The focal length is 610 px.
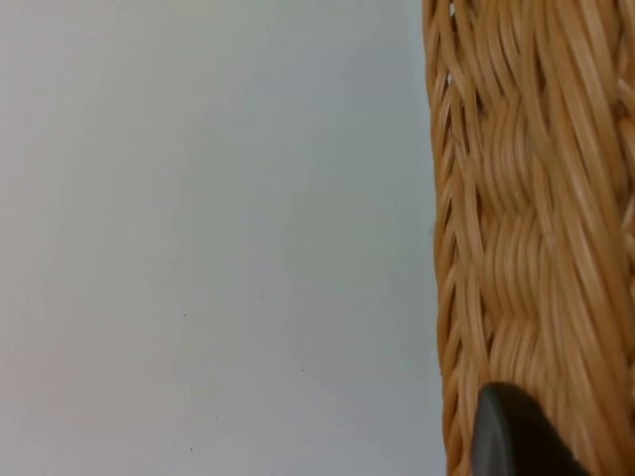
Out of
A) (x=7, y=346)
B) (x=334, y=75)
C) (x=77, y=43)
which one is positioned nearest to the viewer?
(x=7, y=346)

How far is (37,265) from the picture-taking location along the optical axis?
259mm

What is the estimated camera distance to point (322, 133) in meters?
0.34

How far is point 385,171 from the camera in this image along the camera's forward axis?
349mm

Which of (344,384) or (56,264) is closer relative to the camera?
(56,264)

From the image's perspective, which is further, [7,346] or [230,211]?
[230,211]

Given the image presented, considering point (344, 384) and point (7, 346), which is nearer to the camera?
point (7, 346)

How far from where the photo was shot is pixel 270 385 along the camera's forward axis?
0.957 ft

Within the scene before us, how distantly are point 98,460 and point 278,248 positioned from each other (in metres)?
0.12

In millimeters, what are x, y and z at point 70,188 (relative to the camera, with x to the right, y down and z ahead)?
(-111, -27, 271)

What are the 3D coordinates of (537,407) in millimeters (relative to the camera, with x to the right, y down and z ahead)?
(37, 27, 104)

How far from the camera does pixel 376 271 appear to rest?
1.089 feet

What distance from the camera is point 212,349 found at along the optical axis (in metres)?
0.28

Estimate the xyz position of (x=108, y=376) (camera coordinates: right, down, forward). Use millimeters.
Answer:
(-91, 54, 262)

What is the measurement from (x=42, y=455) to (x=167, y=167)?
0.14 m

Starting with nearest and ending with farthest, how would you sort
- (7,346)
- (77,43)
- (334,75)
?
1. (7,346)
2. (77,43)
3. (334,75)

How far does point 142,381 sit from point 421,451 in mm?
149

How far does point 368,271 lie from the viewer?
33.0 cm

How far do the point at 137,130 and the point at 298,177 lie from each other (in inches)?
3.29

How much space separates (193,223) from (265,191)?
4.2 cm

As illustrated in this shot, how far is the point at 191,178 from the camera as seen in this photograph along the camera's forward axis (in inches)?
11.70

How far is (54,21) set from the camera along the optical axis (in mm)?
285

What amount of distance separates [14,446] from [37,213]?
95 millimetres
